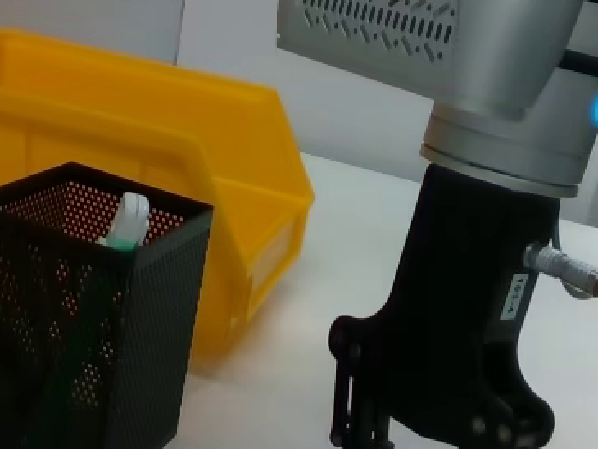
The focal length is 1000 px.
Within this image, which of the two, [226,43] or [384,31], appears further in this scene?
[226,43]

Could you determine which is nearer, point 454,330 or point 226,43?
point 454,330

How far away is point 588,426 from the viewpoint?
0.522 metres

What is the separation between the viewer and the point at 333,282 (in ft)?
2.099

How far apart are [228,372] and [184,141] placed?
12.4 centimetres

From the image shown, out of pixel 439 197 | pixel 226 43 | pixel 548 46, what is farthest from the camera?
pixel 226 43

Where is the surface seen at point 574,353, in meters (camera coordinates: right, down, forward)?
(0.161, 0.075, 0.604)

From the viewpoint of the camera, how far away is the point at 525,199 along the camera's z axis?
12.69 inches

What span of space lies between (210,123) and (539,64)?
328mm

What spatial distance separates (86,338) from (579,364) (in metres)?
0.333

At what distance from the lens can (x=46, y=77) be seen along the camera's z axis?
23.93 inches

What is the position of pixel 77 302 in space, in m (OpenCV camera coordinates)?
(-0.080, 0.028, 0.357)

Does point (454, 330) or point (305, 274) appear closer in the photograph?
point (454, 330)

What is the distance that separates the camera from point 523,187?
31.9 cm

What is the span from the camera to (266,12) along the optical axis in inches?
36.45

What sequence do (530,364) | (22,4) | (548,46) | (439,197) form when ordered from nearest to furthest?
(548,46) → (439,197) → (530,364) → (22,4)

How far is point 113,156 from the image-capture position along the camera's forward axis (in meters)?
0.474

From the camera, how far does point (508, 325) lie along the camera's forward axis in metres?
0.342

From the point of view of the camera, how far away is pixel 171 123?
1.957 feet

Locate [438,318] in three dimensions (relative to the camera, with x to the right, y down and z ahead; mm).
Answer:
(47, 32, 341)

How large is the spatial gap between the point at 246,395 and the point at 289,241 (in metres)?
0.122

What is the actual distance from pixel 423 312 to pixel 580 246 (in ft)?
1.581

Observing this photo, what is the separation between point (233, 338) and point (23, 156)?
14.8 cm
